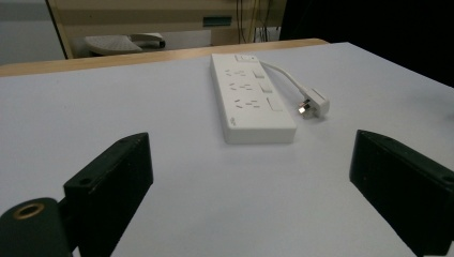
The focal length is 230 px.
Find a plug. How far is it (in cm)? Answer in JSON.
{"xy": [314, 107], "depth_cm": 33.2}
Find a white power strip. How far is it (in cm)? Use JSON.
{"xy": [256, 118], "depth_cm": 28.1}
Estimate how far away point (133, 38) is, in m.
1.945
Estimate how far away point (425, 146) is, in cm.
31.7
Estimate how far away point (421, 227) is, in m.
0.068
